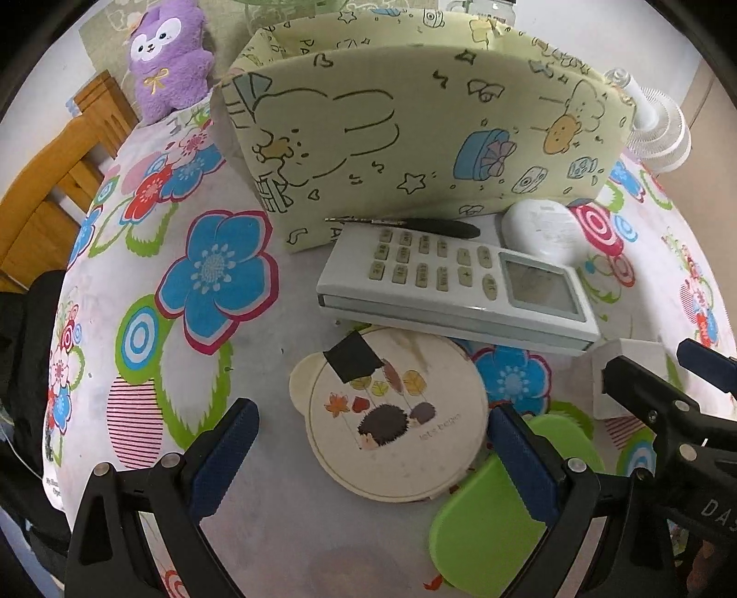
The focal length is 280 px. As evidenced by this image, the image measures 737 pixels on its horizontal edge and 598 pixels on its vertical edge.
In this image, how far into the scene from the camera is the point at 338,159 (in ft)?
0.295

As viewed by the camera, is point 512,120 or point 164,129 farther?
point 164,129

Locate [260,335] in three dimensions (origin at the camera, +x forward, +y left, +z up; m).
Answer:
(0.127, 0.053, -0.007)

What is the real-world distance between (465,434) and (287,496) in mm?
79

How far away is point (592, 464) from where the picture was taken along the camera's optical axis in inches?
3.62

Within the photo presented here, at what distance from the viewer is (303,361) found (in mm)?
116

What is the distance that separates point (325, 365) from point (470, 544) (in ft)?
0.329

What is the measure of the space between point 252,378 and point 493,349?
111 millimetres

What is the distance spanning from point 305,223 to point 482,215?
0.099m

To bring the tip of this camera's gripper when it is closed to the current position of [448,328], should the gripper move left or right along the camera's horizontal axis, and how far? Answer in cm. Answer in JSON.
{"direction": "right", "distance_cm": 3.1}

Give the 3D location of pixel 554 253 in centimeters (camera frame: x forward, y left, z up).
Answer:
(12.0, -9.4, 3.5)

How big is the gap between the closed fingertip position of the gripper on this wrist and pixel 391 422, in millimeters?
28

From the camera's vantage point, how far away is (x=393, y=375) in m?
0.111

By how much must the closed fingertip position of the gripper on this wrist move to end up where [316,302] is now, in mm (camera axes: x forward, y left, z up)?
(1, 26, 44)

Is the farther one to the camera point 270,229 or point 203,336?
point 270,229

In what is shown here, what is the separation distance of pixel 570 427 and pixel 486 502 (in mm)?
52

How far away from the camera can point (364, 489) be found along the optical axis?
96 millimetres

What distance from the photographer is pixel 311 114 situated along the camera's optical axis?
2.74 inches

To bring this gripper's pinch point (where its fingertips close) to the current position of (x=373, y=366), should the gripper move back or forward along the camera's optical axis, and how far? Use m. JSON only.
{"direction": "back", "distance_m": 0.018}

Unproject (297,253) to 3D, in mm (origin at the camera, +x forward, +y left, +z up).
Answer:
(142, 38, 35)

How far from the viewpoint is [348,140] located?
0.271 feet

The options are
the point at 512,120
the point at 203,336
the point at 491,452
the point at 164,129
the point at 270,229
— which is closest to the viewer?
the point at 512,120

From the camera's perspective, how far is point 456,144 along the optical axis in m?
0.091

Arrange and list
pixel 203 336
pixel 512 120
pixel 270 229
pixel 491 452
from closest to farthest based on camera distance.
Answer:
pixel 512 120
pixel 491 452
pixel 203 336
pixel 270 229

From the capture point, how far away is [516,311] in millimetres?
98

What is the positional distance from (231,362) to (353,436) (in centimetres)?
6.8

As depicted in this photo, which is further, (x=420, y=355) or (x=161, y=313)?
(x=161, y=313)
